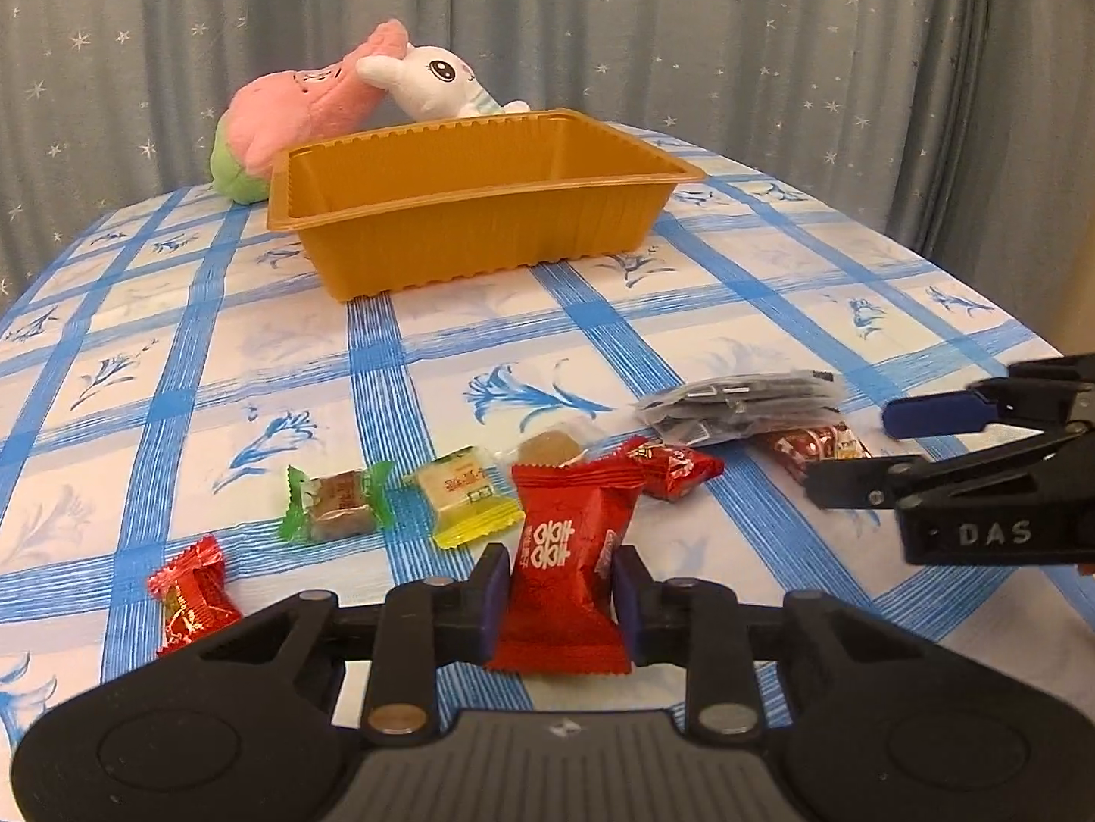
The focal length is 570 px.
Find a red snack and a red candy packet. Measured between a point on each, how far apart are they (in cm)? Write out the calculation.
Red snack: pixel (559, 626), depth ≈ 12.9 cm
Red candy packet: pixel (669, 468), depth ≈ 19.0 cm
Offset across the image ≈ 4.9 cm
Depth offset = 19.0 - 12.9 = 6.1 cm
Straight-line distance = √(offset across the image² + depth offset²) = √(4.9² + 6.1²) = 7.8 cm
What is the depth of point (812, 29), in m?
0.842
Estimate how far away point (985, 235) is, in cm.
96.2
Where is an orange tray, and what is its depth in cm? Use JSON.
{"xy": [433, 201], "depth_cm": 26.9}
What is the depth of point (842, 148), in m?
1.000
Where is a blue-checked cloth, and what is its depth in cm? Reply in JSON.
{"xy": [181, 358], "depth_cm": 27.0}
